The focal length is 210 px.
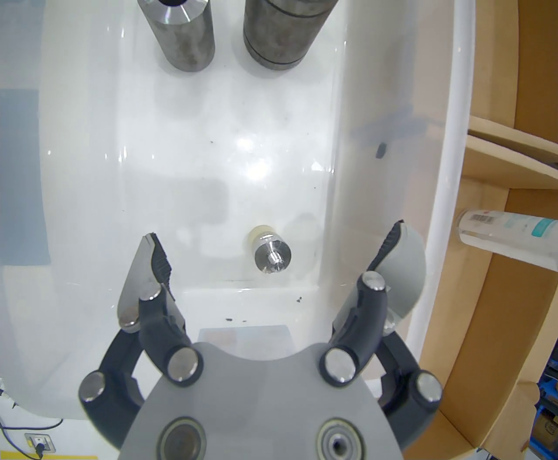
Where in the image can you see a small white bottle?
(506, 228)

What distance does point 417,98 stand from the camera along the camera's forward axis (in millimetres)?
103

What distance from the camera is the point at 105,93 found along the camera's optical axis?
0.470 feet

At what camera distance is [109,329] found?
17.9cm

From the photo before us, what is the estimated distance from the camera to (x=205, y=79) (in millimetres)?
154

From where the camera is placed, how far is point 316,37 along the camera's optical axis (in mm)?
160

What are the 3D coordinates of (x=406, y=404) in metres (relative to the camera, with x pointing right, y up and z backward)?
(0.042, -0.057, -0.060)

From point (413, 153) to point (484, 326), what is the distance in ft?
0.914

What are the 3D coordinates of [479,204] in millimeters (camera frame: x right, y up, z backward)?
(228, 19, -213)

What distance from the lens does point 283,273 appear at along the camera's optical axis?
0.637 feet

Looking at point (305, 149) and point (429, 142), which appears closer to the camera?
point (429, 142)

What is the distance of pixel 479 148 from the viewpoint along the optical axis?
4.90 inches

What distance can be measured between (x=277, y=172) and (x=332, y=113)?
69 millimetres

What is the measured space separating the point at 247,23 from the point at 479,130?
0.544 ft

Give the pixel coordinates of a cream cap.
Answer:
(269,253)

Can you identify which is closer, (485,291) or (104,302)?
(104,302)

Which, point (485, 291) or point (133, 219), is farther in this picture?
point (485, 291)

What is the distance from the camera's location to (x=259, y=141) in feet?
0.553

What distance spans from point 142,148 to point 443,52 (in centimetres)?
19.2
